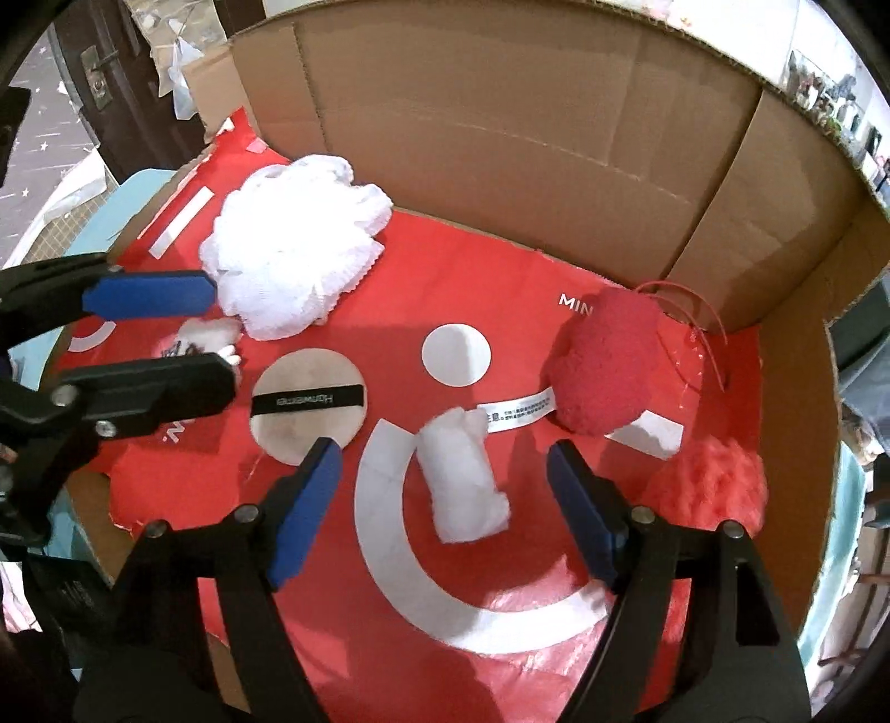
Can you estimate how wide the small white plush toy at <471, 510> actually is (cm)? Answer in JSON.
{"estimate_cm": 2.4}

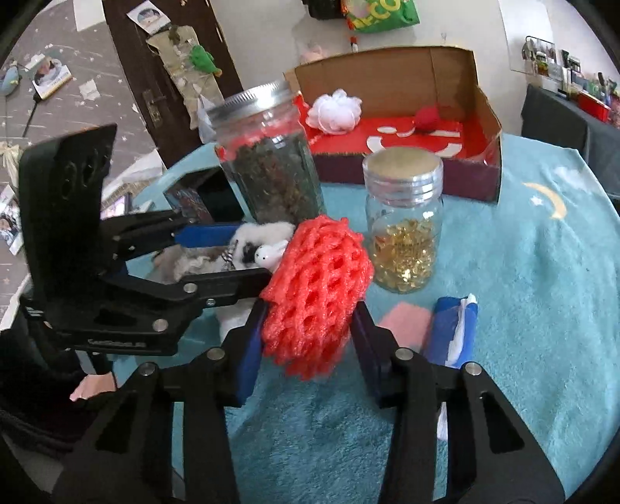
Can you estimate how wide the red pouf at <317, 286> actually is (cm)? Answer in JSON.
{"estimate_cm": 4.0}

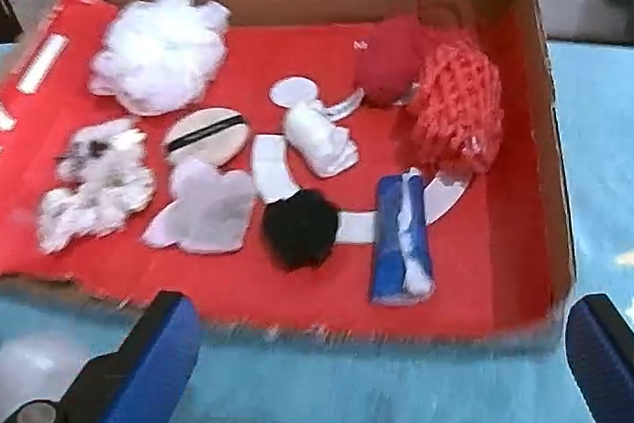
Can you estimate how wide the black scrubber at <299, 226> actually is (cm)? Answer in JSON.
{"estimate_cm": 3.9}

